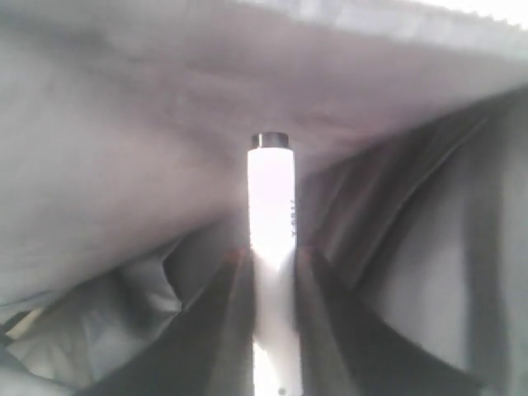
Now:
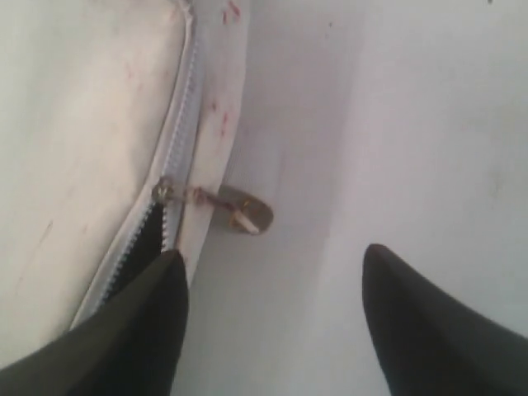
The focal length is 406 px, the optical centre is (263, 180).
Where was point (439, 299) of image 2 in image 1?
on the gripper
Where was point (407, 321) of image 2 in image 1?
on the gripper
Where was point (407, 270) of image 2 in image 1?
on the gripper
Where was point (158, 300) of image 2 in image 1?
on the gripper
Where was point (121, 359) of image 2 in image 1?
on the gripper
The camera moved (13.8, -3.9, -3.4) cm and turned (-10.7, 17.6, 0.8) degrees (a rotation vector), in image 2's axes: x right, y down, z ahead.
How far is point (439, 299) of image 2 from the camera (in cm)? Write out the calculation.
Same point in image 1: it moves with the camera, so can't triangulate
Estimated depth: about 8.5 cm
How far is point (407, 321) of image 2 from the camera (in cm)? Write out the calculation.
Same point in image 1: it moves with the camera, so can't triangulate
Estimated depth: about 8.7 cm
